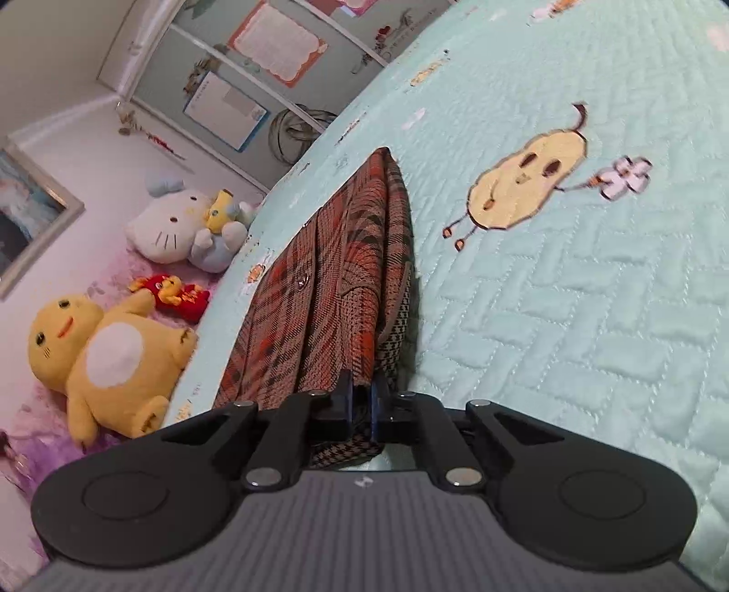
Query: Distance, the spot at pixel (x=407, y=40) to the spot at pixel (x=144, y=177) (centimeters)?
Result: Just about 194.3 centimeters.
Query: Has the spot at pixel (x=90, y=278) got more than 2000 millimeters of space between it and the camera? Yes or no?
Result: No.
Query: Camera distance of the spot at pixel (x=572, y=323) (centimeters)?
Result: It's about 11.4 centimeters away.
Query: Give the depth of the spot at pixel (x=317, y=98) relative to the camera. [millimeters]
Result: About 2098 millimeters from the camera.
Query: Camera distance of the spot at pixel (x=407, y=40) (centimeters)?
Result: About 177.5 centimeters.
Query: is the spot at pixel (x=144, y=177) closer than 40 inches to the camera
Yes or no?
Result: No.
